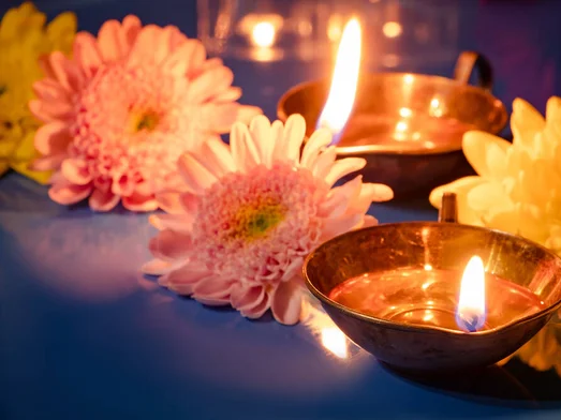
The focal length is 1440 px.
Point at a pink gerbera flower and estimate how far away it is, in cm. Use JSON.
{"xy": [255, 215], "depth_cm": 38.0}
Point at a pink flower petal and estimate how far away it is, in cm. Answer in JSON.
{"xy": [261, 139], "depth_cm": 38.8}
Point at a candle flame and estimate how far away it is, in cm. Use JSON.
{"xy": [343, 81], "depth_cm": 44.5}
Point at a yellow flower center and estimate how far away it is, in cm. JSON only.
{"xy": [259, 220], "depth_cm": 38.0}
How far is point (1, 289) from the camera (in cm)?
39.7
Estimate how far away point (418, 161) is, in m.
0.415
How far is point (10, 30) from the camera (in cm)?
46.4
